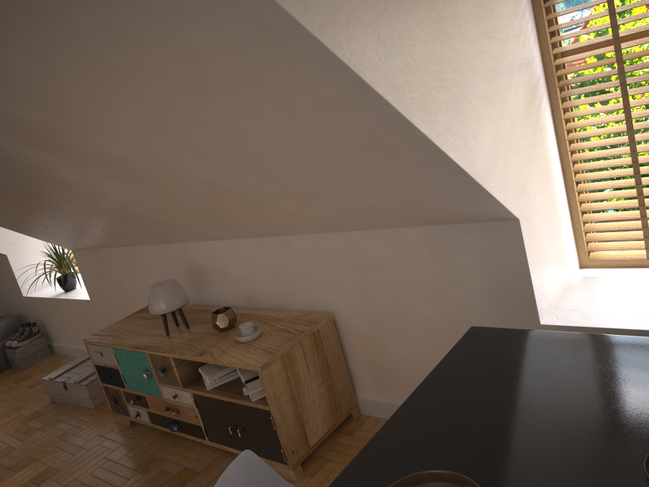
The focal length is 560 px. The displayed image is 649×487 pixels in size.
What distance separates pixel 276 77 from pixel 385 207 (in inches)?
38.1

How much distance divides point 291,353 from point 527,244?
4.09 ft

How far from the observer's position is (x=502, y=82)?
221 cm

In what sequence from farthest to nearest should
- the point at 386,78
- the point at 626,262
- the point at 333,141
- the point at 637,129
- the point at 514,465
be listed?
the point at 626,262
the point at 637,129
the point at 333,141
the point at 386,78
the point at 514,465

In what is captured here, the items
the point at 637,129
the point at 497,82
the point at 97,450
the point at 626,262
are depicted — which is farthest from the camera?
the point at 97,450

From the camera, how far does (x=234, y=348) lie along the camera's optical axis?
2923mm

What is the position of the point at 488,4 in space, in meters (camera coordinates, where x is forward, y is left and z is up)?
(2.15, -0.63, 0.82)

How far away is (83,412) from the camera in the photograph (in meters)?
4.18

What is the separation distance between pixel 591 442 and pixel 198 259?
288cm

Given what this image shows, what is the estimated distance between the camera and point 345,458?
283cm

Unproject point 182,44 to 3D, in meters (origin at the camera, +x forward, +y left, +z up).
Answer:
(1.51, 0.38, 0.47)

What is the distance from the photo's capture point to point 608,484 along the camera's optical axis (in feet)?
3.44

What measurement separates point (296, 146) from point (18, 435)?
11.6ft

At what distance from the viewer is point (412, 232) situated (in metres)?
2.58

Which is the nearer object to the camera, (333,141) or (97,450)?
(333,141)

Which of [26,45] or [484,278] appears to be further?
[484,278]

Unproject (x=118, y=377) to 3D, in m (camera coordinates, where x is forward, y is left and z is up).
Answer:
(3.63, 1.33, -1.02)

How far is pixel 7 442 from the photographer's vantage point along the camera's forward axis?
4.04m

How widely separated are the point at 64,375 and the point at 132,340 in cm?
140

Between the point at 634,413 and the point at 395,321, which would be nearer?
the point at 634,413

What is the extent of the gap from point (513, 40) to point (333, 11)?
119 cm

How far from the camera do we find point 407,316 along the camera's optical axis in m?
2.76

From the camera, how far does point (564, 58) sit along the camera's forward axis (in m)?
2.49
